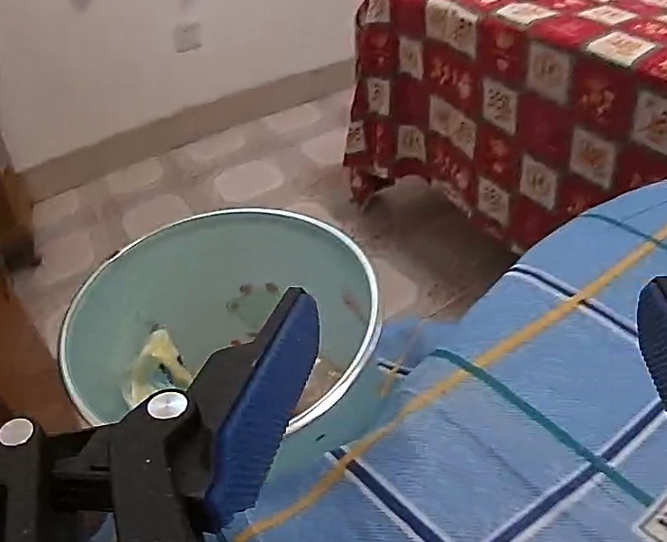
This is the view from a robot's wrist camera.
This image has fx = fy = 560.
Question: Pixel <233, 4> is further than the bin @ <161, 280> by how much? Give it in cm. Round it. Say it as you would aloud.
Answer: one hundred twenty-six centimetres

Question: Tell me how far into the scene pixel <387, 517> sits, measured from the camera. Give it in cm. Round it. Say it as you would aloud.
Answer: twenty-two centimetres

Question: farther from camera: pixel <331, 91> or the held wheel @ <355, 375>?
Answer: not visible

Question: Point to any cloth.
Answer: <572, 508>

